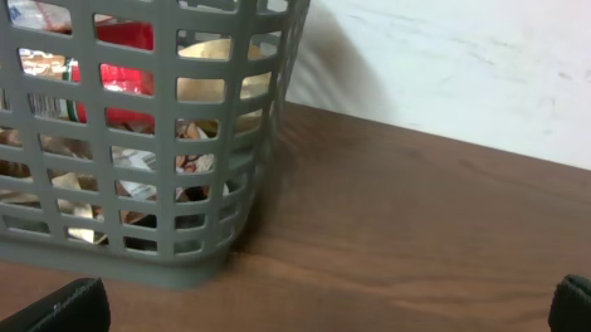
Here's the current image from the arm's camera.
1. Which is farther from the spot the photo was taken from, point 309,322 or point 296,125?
Point 296,125
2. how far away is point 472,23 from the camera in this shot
0.526 metres
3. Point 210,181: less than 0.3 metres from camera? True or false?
True
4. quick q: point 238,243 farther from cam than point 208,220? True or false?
True
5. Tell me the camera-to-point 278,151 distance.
0.497 metres
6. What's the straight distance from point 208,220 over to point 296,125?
0.323 metres
